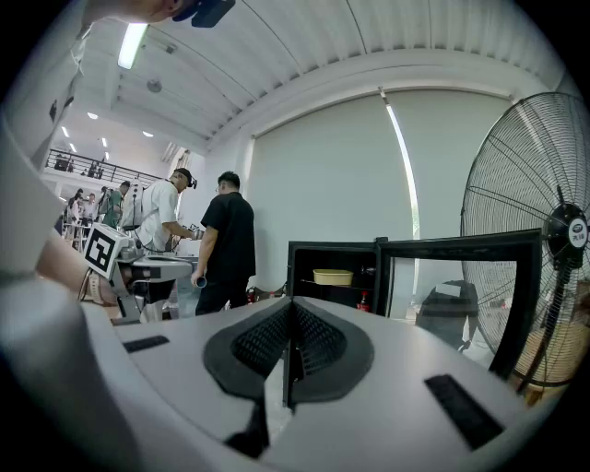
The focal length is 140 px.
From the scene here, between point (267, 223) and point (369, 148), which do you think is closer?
point (369, 148)

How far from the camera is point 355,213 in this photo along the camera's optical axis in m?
1.04

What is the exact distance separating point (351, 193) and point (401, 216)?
420 mm

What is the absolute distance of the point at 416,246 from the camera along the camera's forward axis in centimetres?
25.8

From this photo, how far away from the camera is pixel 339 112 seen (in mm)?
1142

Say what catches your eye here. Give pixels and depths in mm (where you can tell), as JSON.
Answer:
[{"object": "standing fan", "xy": [553, 230]}, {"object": "black fridge", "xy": [293, 268], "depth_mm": 580}, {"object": "pale yellow container", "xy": [333, 276], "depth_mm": 537}]

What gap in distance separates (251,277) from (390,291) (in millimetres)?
1504

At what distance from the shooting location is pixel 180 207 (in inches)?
111.96

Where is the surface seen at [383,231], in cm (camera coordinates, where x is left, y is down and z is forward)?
(-64.2, -0.8, 92.0)

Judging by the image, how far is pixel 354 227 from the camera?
40.75 inches

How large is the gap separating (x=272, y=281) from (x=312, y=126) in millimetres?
1732

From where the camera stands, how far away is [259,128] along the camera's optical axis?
1702mm

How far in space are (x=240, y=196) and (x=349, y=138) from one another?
1.11 metres

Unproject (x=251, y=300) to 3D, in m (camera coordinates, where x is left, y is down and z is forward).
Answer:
(0.424, 0.649, 1.233)

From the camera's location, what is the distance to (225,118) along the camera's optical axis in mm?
1774

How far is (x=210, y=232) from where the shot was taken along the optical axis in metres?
0.86

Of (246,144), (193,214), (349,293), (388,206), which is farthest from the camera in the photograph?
(193,214)

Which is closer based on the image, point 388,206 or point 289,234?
point 388,206
